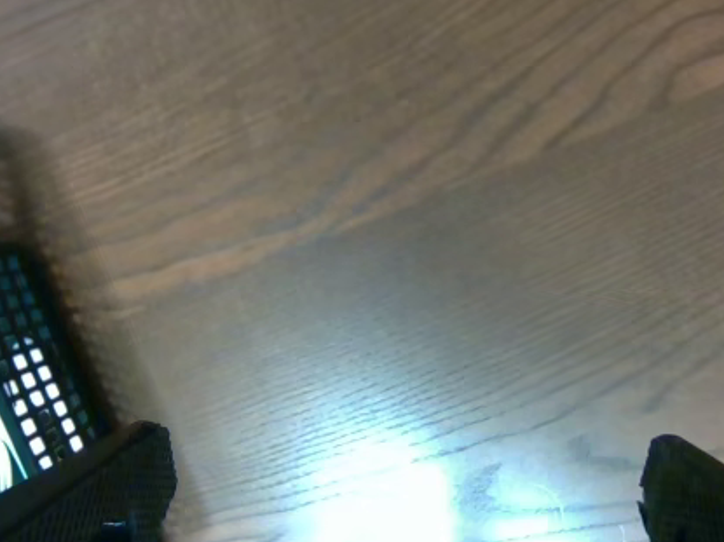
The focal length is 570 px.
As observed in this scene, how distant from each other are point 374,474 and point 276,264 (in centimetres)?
15.7

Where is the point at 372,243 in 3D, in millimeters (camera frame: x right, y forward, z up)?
(8, 365, 18)

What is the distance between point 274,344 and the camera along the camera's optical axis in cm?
38.4

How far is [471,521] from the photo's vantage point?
37.8cm

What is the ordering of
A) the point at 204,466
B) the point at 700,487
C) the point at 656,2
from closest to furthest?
the point at 700,487
the point at 656,2
the point at 204,466

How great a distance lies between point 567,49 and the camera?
330 millimetres

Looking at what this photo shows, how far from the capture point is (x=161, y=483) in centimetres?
9.8

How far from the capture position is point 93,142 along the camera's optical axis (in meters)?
0.39

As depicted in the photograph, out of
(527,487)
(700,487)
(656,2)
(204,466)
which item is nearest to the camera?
(700,487)

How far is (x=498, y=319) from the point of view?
0.36 m

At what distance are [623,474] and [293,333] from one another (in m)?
0.23

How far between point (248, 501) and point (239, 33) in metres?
0.31

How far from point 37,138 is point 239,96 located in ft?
0.47

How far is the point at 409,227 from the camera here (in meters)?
0.36

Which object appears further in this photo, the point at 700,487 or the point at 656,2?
the point at 656,2

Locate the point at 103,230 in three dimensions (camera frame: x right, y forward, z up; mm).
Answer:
(-173, 393, 27)

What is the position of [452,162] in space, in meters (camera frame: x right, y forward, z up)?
(0.057, 0.350, 0.068)

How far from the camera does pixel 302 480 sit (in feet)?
1.29

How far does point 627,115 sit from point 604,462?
0.22m

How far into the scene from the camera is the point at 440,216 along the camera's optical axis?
1.167 ft

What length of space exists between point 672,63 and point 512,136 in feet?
0.34

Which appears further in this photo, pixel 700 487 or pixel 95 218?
pixel 95 218

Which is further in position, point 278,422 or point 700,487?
point 278,422
